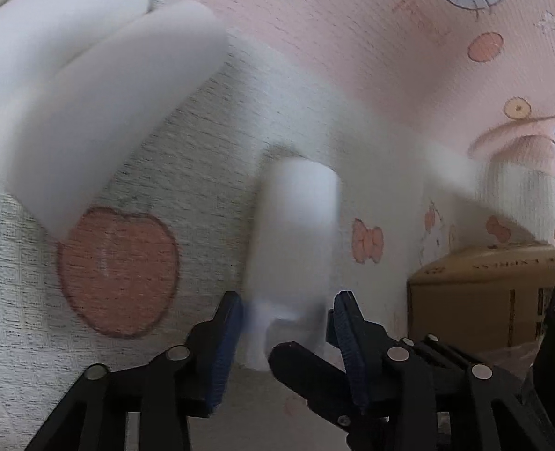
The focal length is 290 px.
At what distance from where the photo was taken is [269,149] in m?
0.169

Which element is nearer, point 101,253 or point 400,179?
point 101,253

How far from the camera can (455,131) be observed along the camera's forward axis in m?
0.423

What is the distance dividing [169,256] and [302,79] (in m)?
0.159

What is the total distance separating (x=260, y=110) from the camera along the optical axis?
0.545 feet

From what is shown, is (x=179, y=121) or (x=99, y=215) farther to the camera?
(x=179, y=121)

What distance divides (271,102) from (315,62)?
7.2 centimetres

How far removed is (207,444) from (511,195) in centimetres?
59.0

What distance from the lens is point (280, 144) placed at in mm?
175

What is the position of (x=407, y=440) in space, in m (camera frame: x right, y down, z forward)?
(0.027, 0.045, 0.043)

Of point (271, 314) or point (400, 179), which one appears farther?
point (400, 179)

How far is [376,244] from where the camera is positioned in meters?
0.249

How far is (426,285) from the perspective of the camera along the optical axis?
0.901 ft

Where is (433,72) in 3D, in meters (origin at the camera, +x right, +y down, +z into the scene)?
(0.200, -0.200, 0.296)

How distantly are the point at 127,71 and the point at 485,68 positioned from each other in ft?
1.504

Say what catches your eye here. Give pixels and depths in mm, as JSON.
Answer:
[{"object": "brown cardboard box", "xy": [472, 293], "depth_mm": 233}, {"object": "soft woven blanket", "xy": [346, 31], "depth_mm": 211}]

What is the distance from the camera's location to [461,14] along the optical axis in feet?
0.695

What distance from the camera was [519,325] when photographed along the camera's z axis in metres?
0.189
